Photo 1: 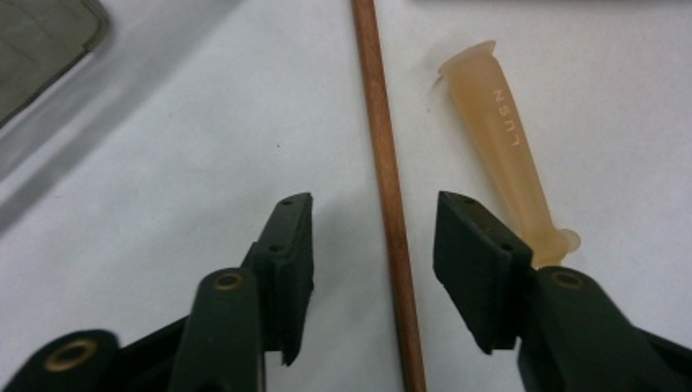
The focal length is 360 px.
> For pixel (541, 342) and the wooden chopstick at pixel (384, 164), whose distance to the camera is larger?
the wooden chopstick at pixel (384, 164)
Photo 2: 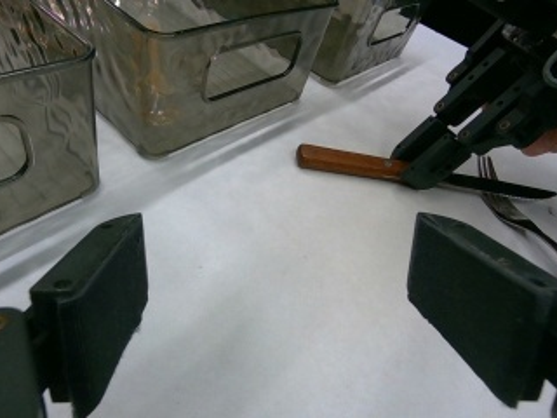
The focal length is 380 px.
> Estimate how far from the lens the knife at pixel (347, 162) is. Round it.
26 centimeters
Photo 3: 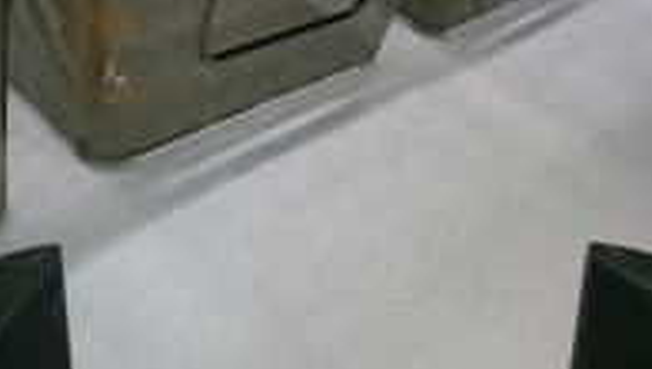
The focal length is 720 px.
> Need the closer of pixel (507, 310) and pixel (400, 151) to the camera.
pixel (507, 310)
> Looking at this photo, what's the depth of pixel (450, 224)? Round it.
26 centimeters
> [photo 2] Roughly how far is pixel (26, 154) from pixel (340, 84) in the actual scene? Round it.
27 centimeters
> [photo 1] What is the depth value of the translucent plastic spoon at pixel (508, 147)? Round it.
12 centimeters
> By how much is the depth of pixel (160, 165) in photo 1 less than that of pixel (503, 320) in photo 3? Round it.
11 centimeters
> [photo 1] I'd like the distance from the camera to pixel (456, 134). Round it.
13 centimeters
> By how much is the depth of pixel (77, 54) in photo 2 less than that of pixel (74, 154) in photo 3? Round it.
7 centimeters
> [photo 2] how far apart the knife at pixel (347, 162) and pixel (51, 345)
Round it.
22 centimeters
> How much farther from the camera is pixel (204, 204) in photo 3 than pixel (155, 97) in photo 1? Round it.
10 centimeters
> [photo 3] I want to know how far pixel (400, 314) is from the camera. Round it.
22 centimeters
